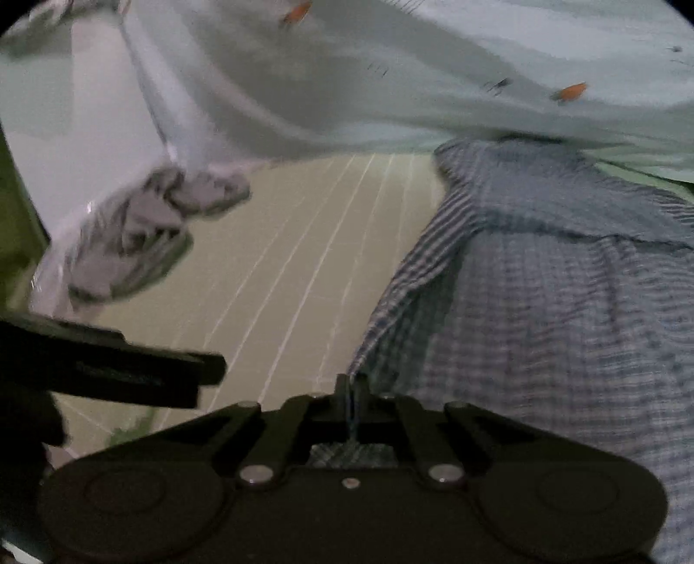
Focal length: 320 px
Q: How far away from the viewer does point (564, 302) sit in centimeters? Roughly is fine. Write numbers in words.
A: twenty-three centimetres
Q: How far away from the viewer does point (612, 240) sit in centimeters? Roughly is fine. Write numbers in words.
A: twenty-seven centimetres
Q: How far away from the viewer does point (159, 69) sit in centimeters? Roughly is fine. Write numbers in words.
A: forty-seven centimetres
Q: How far away from the viewer does point (330, 177) sit in centimeters? Roughly is fine. Write numbers in words.
A: fifty centimetres
Q: How far away from the viewer does point (616, 184) sit in centimeters? Roughly is fine. Write numbers in words.
A: thirty-nine centimetres
Q: How far away from the viewer does point (203, 75) sit in centimeters? Roughly is fine. Write numbers in words.
A: forty-seven centimetres
Q: Depth of point (361, 415) from the viewer in centimeters? Roughly is fine. Write numbers in words.
A: nine centimetres
